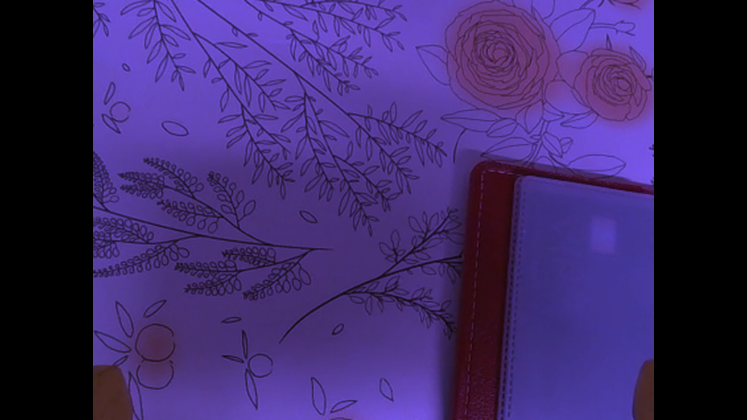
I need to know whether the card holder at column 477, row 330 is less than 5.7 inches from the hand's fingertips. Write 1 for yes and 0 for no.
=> 1
